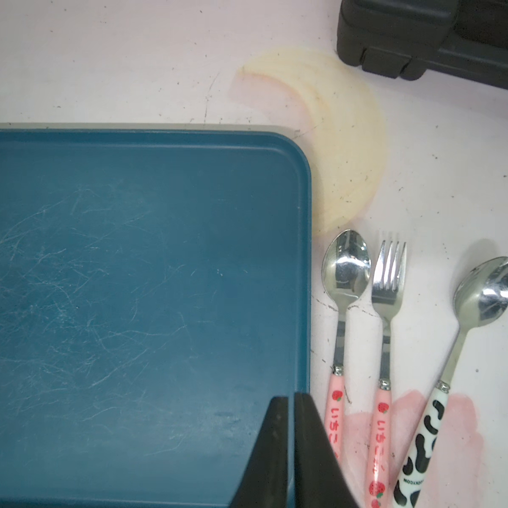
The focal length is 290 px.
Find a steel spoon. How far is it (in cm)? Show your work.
Position in the image: (484, 293)
Opposite edges: (398, 476), (502, 257)
Apparent size = √((502 − 398)² + (476 − 257)²) = 242 px
Real size ≈ 16.5 cm
Distance = focal length × real size / apparent size = 290 × 16.5 / 242 = 19.8 cm
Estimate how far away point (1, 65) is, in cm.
24.7
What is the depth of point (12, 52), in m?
0.248
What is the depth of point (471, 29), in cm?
20.9
